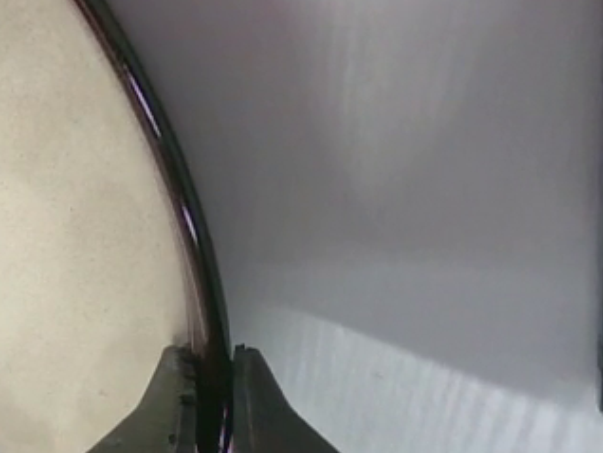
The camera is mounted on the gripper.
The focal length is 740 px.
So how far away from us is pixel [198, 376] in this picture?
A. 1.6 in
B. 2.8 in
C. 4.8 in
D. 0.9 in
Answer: C
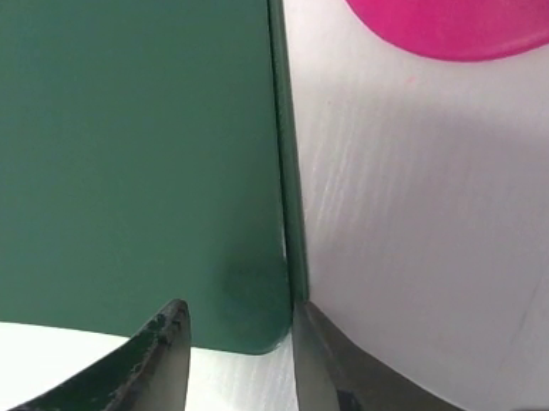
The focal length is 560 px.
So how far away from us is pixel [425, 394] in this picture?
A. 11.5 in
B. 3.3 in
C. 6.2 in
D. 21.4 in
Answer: B
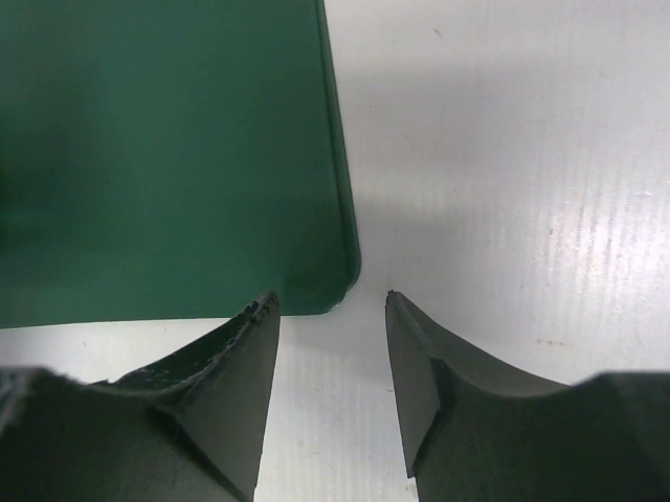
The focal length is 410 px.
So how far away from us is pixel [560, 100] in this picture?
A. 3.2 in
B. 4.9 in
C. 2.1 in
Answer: B
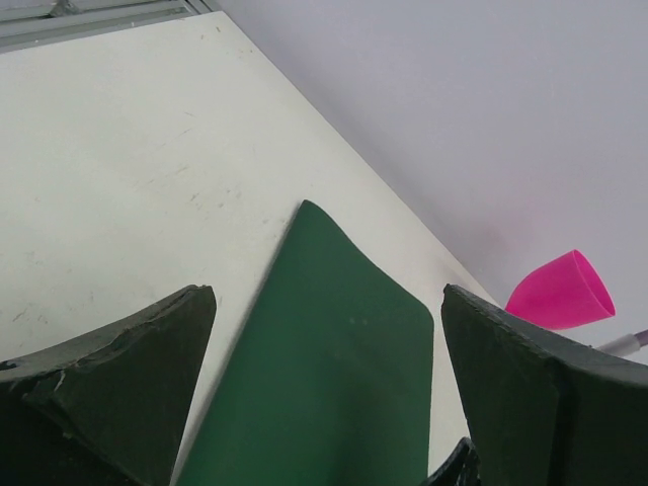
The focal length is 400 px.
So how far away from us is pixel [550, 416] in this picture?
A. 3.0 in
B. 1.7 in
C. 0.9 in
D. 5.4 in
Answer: A
